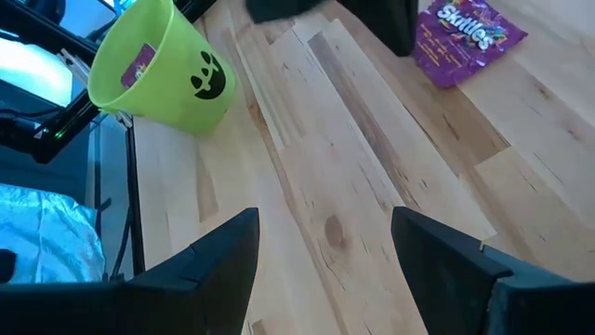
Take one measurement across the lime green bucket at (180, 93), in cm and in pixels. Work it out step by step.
Actual size: about 16.6 cm
Opposite edges: (101, 46), (234, 80)
Size in the image = sqrt((234 - 101)^2 + (80 - 46)^2) = 137 px
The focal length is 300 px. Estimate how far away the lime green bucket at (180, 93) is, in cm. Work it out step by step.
Depth = focal length * actual size / size in the image = 300 * 16.6 / 137 = 36.4 cm
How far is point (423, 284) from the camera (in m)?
0.085
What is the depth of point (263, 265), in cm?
29.3
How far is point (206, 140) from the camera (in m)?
0.396
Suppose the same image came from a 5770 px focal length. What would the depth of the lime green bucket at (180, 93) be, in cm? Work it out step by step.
Depth = focal length * actual size / size in the image = 5770 * 16.6 / 137 = 699.1 cm
